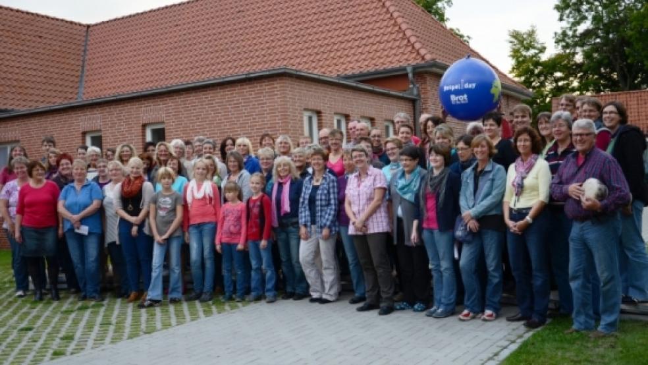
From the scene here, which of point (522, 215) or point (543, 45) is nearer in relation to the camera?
point (522, 215)

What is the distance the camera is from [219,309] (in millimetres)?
8695

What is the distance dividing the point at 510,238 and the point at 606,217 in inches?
41.0

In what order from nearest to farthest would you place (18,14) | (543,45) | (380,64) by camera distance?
(380,64), (18,14), (543,45)

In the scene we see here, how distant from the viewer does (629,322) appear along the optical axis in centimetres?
669

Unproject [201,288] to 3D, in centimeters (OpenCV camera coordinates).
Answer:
(-169, 147, 947)

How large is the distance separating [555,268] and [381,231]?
1.98 m

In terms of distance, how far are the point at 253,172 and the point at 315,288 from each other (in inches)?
81.1

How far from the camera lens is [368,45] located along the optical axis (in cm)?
1912

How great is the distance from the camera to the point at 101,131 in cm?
1659

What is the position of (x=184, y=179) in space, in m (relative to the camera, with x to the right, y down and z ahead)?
(-1.96, -0.04, 9.68)

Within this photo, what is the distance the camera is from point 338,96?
15.3 m

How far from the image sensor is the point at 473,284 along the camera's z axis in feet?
23.9

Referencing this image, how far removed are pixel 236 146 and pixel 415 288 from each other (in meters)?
3.70

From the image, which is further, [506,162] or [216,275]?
[216,275]

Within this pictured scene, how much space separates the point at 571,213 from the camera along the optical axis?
20.8ft

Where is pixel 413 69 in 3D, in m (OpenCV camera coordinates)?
(2.36, -2.97, 18.05)

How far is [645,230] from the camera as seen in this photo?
1576cm

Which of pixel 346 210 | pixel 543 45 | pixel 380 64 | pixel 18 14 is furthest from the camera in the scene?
pixel 543 45

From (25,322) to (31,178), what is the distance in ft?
7.75

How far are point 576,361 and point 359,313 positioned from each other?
9.52ft

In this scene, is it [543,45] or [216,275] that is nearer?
[216,275]

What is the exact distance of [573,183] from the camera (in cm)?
636
